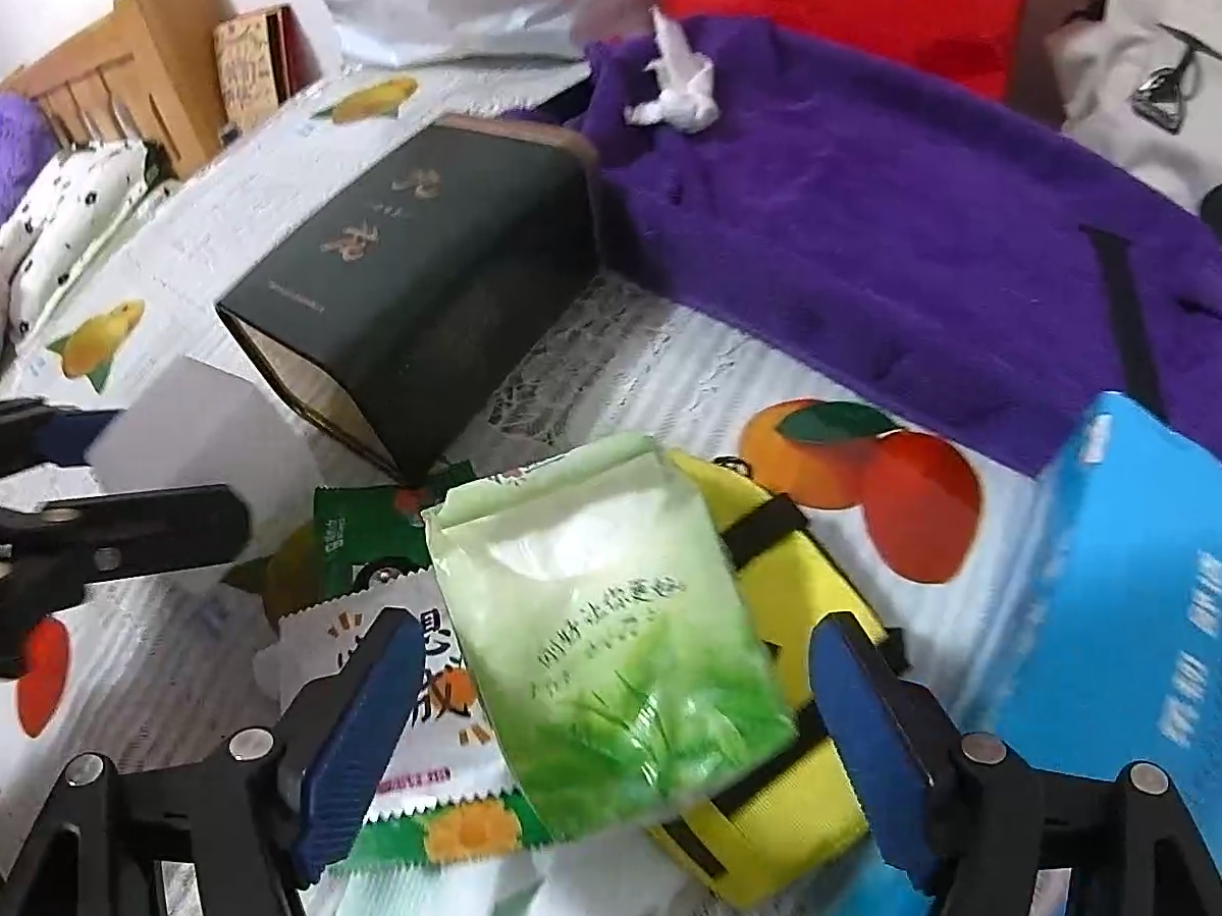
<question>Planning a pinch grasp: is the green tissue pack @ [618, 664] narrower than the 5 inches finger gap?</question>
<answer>yes</answer>
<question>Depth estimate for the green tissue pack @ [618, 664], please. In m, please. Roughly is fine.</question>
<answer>It's about 0.12 meters away.</answer>
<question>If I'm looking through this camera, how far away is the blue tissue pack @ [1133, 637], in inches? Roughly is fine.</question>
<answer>Depth: 4 inches.</answer>
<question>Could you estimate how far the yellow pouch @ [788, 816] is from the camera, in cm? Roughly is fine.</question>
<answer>Roughly 12 centimeters from the viewpoint.</answer>
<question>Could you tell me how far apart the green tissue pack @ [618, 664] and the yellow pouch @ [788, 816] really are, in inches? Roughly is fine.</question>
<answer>My estimate is 2 inches.</answer>
